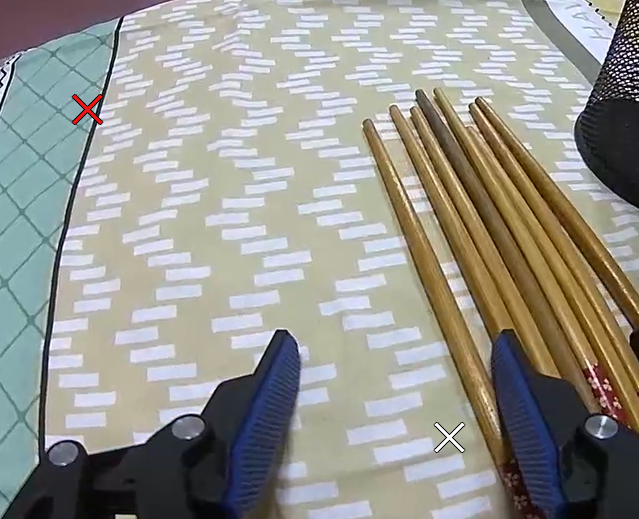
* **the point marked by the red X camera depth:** 0.211 m
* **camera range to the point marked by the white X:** 0.113 m
